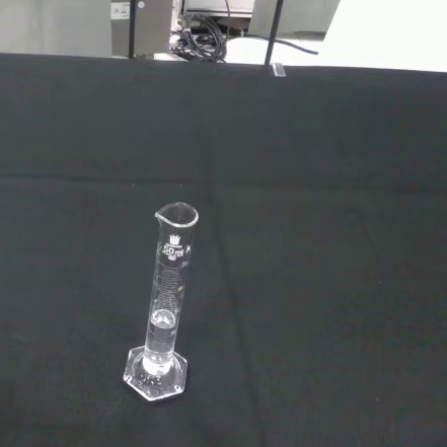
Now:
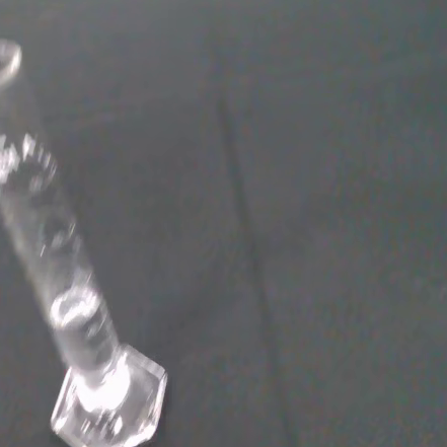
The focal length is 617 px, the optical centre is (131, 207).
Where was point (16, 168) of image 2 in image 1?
[181, 256]
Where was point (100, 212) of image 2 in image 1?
[138, 253]
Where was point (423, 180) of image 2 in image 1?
[331, 272]
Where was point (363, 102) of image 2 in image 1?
[302, 212]
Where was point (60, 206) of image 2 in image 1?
[186, 273]
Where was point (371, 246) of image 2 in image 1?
[301, 307]
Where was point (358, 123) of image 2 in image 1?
[298, 226]
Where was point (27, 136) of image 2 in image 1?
[191, 243]
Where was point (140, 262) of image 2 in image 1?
hidden
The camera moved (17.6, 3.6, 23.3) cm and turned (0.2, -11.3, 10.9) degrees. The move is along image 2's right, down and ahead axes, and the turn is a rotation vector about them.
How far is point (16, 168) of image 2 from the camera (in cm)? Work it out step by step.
Match in image 1: (181, 256)
Lens distortion: small
Corrected for the turn = (181, 256) rotated by (-0.2, 11.3, -10.9) degrees = (315, 237)
Shift in x = 315 - 16 = 299 px
Pixels from centre = 315 - 131 = 184 px
Depth = (focal length × move right - pixels from centre × move ahead) / shift = (617 × 17.6 - 184 × 23.3) / 299 = (10859.2 - 4287.2) / 299 = 6572 / 299 = 22.0 cm
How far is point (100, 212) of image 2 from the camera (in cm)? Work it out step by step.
Match in image 1: (138, 253)
Lens distortion: small
Corrected for the turn = (138, 253) rotated by (-0.2, 11.3, -10.9) degrees = (270, 242)
Shift in x = 270 - 100 = 170 px
Pixels from centre = 270 - 131 = 139 px
Depth = (focal length × move right - pixels from centre × move ahead) / shift = (617 × 17.6 - 139 × 23.3) / 170 = (10859.2 - 3238.7) / 170 = 7620.5 / 170 = 44.8 cm
